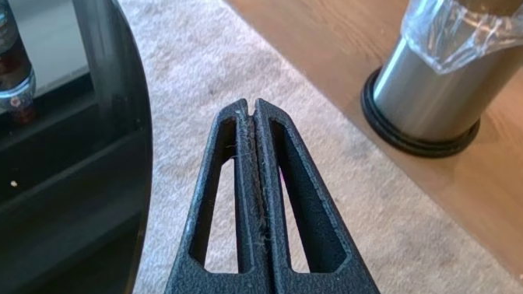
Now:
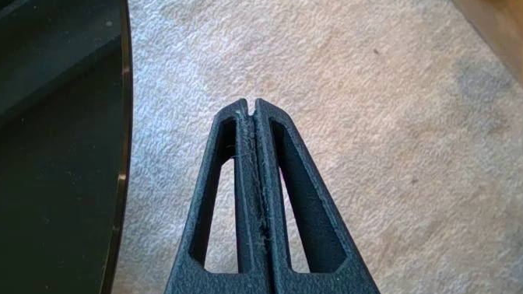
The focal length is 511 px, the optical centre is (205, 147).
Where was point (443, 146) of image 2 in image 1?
[403, 277]
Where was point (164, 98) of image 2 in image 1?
[160, 238]
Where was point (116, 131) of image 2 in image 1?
[142, 178]
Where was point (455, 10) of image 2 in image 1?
[397, 168]
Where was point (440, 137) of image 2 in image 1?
[399, 269]
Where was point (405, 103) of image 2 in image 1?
[365, 241]
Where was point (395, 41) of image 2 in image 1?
[351, 192]
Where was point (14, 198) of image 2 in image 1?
[71, 220]
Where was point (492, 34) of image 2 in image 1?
[429, 186]
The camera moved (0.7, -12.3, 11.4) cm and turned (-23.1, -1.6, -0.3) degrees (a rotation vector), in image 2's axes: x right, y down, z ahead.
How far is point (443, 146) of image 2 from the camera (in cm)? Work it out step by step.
Match in image 1: (403, 277)
Lens distortion: small
Without the rotation = (403, 277) rotated by (23.1, 1.6, 0.3) degrees = (415, 69)
Parallax in y = 69 - 146 = -77 px
Pixels from centre = 69 - 147 = -78 px
Depth = (focal length * move down - pixels from centre * move ahead) / parallax = (511 * (-12.3) - (-78) * 11.4) / (-77) = (-6285.3 - (-889.2)) / (-77) = -5396.1 / (-77) = 70.1 cm
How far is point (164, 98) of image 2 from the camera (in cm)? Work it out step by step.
Match in image 1: (160, 238)
Lens distortion: small
Without the rotation = (160, 238) rotated by (23.1, 1.6, 0.3) degrees = (174, 29)
Parallax in y = 29 - 98 = -69 px
Pixels from centre = 29 - 147 = -118 px
Depth = (focal length * move down - pixels from centre * move ahead) / parallax = (511 * (-12.3) - (-118) * 11.4) / (-69) = (-6285.3 - (-1345.2)) / (-69) = -4940.1 / (-69) = 71.6 cm
